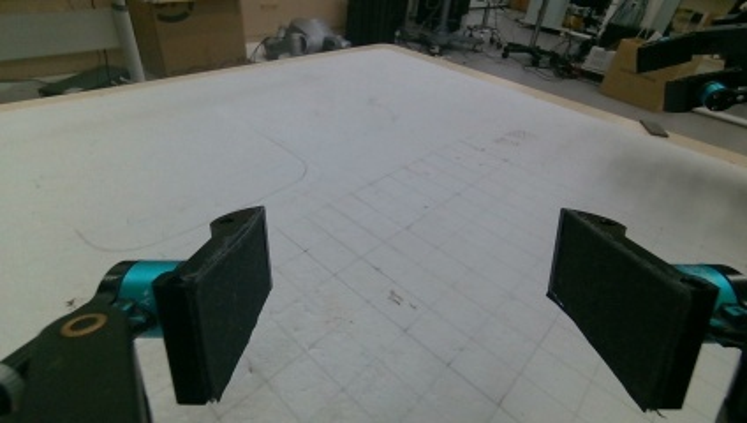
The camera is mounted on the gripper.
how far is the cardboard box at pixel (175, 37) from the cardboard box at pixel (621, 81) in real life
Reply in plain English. Around 290.4 centimetres, point to point.
